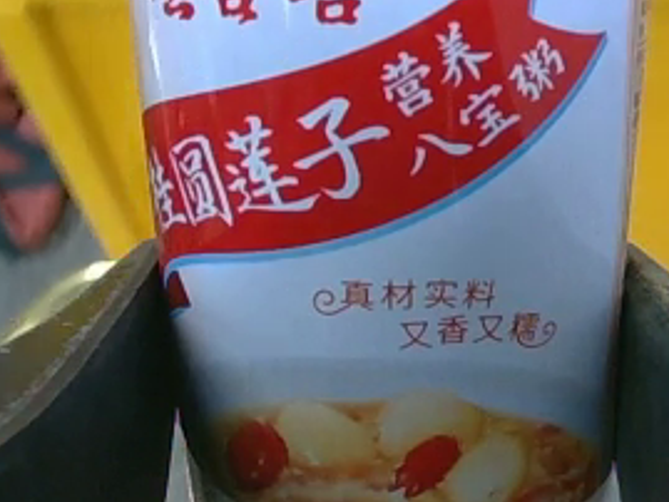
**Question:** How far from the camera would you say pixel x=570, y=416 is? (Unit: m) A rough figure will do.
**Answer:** 0.12 metres or so.

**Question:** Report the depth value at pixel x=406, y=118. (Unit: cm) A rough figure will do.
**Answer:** Its depth is about 10 centimetres.

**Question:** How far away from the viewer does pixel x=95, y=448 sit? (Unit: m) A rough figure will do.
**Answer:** Around 0.10 metres.

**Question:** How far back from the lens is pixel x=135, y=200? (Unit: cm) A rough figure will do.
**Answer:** Somewhere near 36 centimetres.

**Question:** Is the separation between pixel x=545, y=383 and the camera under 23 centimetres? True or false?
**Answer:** true

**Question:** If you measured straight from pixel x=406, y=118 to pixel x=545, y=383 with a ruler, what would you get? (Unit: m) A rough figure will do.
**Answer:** Estimated: 0.04 metres.

